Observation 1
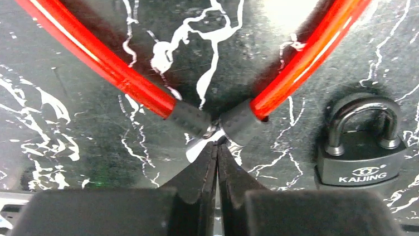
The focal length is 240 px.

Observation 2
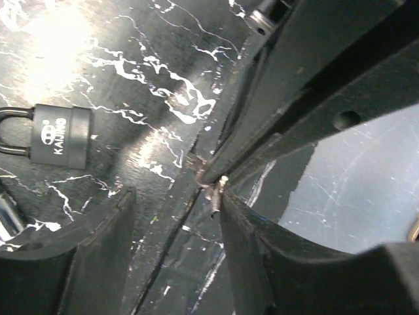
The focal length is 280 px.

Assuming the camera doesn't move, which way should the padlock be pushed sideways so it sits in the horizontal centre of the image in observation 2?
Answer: right
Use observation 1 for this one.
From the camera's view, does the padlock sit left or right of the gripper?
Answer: right
